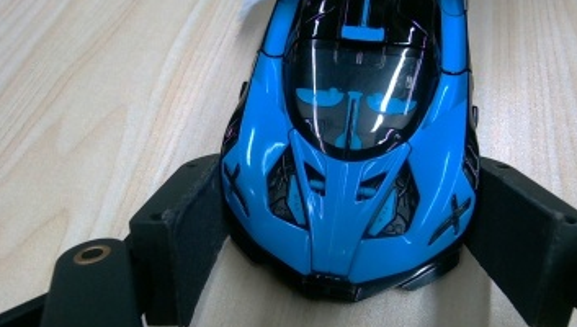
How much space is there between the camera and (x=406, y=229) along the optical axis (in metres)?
0.078

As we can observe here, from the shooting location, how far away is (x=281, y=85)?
92 millimetres

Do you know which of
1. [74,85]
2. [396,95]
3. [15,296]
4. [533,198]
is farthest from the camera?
[74,85]

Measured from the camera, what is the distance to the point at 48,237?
0.119 metres

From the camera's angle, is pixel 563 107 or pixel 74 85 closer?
pixel 563 107

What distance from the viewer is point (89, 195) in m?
0.123

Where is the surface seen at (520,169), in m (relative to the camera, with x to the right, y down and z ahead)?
(0.073, 0.002, 0.107)

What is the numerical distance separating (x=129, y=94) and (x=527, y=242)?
13.6 cm

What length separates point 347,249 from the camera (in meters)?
0.079

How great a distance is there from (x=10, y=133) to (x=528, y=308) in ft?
0.562

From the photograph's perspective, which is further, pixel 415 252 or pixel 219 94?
pixel 219 94

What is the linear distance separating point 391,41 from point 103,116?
0.107 m

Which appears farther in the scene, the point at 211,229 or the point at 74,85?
the point at 74,85

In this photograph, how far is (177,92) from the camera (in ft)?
0.449

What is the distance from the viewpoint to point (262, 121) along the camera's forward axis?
0.089 meters

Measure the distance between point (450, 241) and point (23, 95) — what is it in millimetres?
163

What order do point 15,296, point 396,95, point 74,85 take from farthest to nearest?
1. point 74,85
2. point 15,296
3. point 396,95

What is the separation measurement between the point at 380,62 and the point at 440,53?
1.8 centimetres

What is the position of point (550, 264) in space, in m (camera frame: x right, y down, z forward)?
(0.046, 0.018, 0.060)

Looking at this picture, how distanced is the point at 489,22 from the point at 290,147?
4.12 inches

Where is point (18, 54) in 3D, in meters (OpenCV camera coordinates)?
(-0.114, -0.046, 0.156)

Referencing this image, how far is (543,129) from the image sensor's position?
4.38 inches

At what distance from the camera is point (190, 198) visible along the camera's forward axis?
70 millimetres
